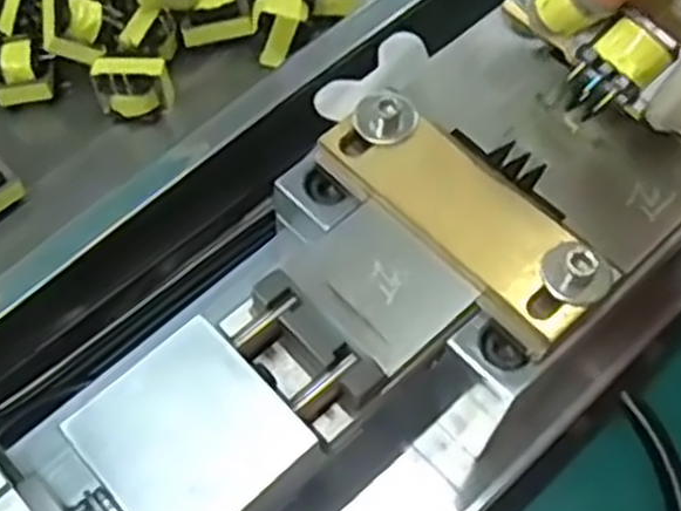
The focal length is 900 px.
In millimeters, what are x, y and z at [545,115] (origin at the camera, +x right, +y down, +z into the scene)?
(53, -36, 238)

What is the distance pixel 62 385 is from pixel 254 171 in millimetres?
114

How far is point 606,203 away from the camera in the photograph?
8.96 inches

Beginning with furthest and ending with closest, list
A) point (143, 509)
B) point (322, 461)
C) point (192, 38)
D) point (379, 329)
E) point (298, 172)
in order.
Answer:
point (192, 38)
point (322, 461)
point (298, 172)
point (379, 329)
point (143, 509)

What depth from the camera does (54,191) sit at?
30.3cm

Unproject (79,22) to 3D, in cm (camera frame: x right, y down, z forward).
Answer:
(-8.6, -7.7, 28.9)

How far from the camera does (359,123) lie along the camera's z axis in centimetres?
22.8

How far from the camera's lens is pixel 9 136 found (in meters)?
0.316

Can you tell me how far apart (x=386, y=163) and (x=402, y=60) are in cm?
6.9

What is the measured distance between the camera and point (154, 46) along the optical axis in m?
0.304

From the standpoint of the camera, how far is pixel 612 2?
0.218 metres

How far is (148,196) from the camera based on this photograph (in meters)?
0.272

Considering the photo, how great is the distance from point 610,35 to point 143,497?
15.4 centimetres

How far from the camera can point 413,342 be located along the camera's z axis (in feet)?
0.680

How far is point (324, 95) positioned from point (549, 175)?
0.078 meters

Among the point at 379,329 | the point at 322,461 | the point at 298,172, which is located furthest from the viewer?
the point at 322,461

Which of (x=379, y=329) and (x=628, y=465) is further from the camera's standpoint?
(x=628, y=465)

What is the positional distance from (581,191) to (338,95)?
0.275ft

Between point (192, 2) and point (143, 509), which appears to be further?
point (192, 2)

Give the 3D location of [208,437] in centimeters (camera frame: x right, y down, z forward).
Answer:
(-2.8, 3.8, 18.7)

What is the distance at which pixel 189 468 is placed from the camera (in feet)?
0.604

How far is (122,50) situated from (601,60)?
0.157 metres

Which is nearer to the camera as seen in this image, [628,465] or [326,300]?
[326,300]
